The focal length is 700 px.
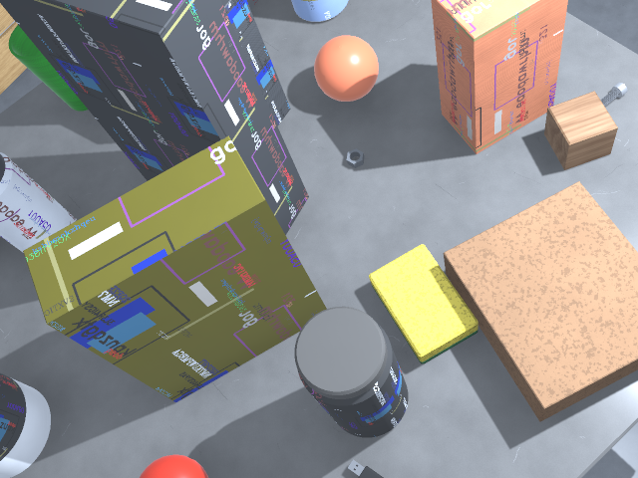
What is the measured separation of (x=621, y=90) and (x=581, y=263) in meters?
0.208

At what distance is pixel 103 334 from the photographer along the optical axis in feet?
1.590

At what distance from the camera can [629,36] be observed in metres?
1.690

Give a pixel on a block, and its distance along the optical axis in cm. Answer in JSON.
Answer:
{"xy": [580, 130], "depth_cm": 61.7}

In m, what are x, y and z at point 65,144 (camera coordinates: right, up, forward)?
(-0.291, 0.108, 0.800)

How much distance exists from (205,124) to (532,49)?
0.284 metres

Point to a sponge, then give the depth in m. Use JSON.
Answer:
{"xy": [424, 304], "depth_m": 0.597}

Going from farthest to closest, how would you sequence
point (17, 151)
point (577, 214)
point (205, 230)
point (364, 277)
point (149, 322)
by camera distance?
point (17, 151) → point (364, 277) → point (577, 214) → point (149, 322) → point (205, 230)

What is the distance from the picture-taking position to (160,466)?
554 mm

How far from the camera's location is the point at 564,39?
28.30 inches

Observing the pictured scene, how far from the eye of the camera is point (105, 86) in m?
0.552

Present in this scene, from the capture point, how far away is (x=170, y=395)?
24.15 inches

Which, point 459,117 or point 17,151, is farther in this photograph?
point 17,151

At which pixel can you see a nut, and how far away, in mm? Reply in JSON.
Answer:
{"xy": [352, 155], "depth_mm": 706}

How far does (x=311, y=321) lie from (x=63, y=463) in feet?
0.992

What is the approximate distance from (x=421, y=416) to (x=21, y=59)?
541 mm

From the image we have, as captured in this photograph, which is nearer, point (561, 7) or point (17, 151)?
point (561, 7)

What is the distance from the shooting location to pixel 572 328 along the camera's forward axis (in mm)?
539

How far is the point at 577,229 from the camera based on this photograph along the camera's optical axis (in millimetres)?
574

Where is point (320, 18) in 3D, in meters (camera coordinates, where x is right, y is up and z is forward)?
(0.002, 0.251, 0.791)

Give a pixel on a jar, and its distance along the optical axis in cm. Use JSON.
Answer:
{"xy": [352, 370], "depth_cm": 46.5}
